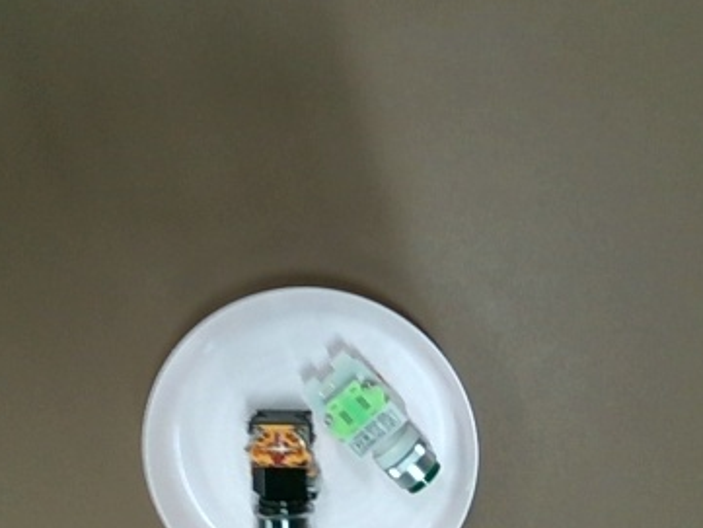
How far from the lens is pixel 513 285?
1.358ft

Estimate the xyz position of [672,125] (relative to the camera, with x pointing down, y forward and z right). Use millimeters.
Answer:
(-72, 403, 168)

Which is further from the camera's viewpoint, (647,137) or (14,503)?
(14,503)

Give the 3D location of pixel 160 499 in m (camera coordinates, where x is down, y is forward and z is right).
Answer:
(0.134, 0.417, -0.108)

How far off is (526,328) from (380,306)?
8.3cm

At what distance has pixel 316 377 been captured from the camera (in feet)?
1.342

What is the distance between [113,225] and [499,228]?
21.4 cm

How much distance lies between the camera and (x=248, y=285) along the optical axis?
16.56 inches

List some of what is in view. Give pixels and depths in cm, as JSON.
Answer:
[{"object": "plate", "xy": [207, 414], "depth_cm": 42.5}, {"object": "orange switch", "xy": [283, 472], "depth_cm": 39.7}]

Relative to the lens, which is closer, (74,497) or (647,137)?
(647,137)

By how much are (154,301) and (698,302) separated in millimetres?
298

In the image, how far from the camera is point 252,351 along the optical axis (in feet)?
1.377

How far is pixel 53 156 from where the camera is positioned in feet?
1.373

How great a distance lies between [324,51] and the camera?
1.336 ft

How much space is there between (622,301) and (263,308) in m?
0.194

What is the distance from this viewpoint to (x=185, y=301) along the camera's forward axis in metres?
0.423

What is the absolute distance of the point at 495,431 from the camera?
1.382 feet
